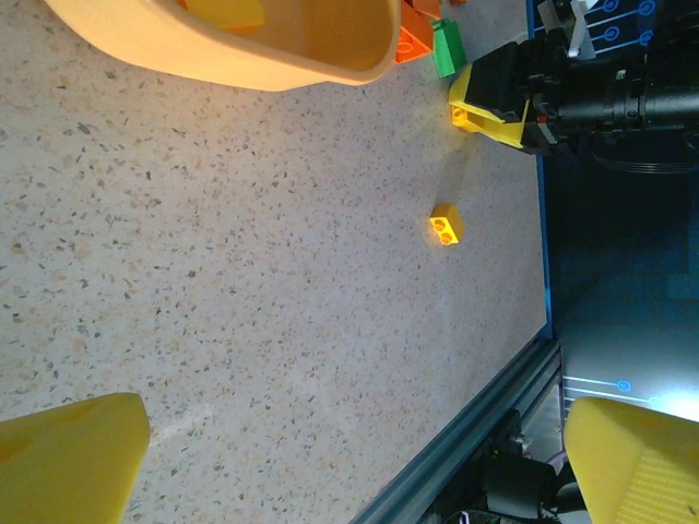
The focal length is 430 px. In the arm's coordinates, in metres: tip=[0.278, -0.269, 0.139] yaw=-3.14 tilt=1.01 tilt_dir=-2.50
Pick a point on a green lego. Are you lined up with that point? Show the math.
Green lego: pixel (450, 55)
Where the gripper would land if it went straight down: (112, 354)
Error right in the image ≈ 0.257 m
Error up in the image ≈ 0.231 m
Image right, in the arm's axes = (cos(yaw), sin(yaw)) = (cos(-3.14), sin(-3.14)) = (-1.000, -0.002)
Image up, in the arm's axes = (-sin(yaw), cos(yaw)) = (0.002, -1.000)
Move = error right × image right + error up × image up = 0.257 × (-1.000, -0.002) + 0.231 × (0.002, -1.000) = (-0.257, -0.232) m
Goal = tip + move = (0.278, -0.269) + (-0.257, -0.232) = (0.021, -0.501) m
Distance to move = √((-0.257)² + (-0.232)²) = 0.346 m
Lined up (within 0.02 m)? 0.346 ≥ 0.02, so no
